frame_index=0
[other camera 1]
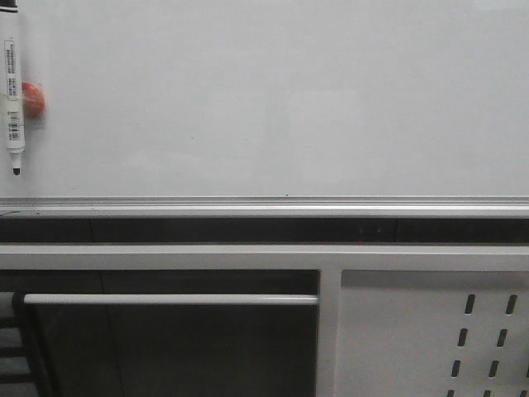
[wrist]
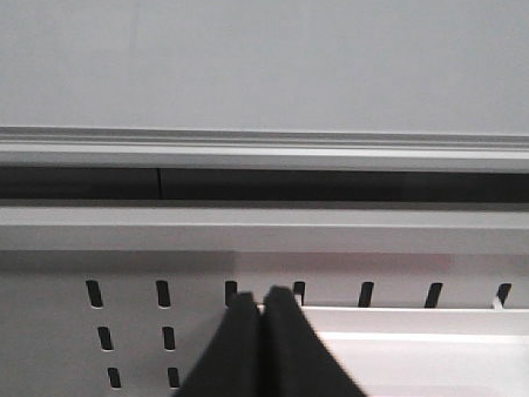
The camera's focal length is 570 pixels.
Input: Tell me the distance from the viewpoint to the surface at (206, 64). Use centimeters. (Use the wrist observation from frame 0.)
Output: 23.5
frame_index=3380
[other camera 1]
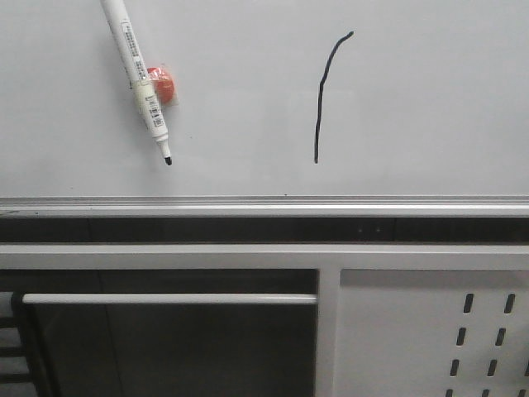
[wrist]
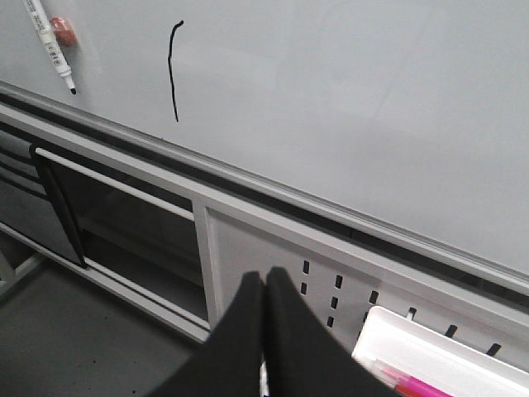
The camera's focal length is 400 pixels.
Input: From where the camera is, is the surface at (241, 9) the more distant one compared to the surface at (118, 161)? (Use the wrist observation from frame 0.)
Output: no
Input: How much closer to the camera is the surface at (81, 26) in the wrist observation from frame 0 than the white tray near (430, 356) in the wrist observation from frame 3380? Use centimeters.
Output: 18.0
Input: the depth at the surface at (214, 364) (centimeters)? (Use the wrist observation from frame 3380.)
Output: 6.9
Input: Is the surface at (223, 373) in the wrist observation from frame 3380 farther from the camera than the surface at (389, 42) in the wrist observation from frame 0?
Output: no
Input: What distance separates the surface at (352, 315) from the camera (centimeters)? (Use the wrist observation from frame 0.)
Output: 33.7
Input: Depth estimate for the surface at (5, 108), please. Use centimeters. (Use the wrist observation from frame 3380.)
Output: 58.2
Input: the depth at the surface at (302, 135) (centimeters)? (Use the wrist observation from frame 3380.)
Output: 34.2
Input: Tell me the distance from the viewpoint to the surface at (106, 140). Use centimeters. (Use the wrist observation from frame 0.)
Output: 25.6
